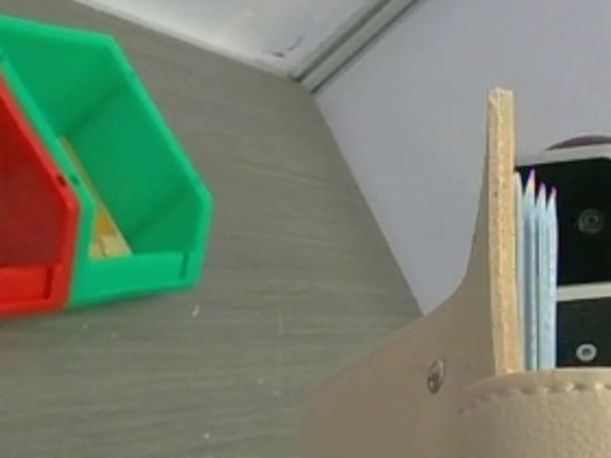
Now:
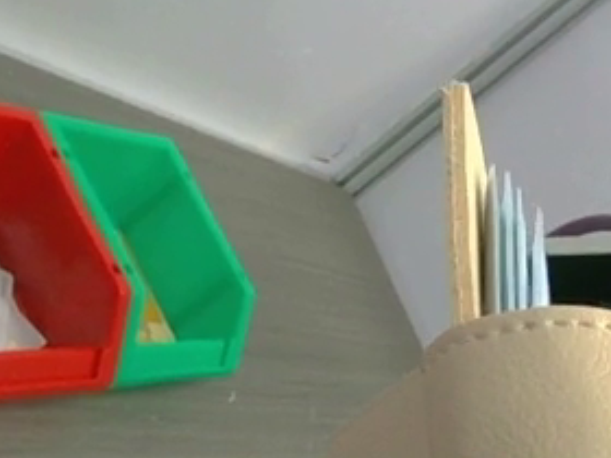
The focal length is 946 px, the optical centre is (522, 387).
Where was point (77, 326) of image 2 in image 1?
[24, 243]
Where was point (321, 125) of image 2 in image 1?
[275, 15]
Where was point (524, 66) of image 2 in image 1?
out of view
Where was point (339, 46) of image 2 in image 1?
out of view
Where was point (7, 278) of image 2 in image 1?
out of view
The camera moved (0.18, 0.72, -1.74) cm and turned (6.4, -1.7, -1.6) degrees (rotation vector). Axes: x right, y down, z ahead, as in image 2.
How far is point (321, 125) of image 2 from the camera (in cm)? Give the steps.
In image 1: (275, 15)
Lens distortion: small
Without the rotation = (275, 15) rotated by (-6.4, 1.7, 1.6) degrees = (322, 128)
Disparity in y = 128 − 125 = 3 px, too small to triangulate
Depth by eye ≈ 103.5 cm
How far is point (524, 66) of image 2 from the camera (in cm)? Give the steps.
In image 1: out of view, so can't triangulate
Depth by eye ≈ 105.0 cm
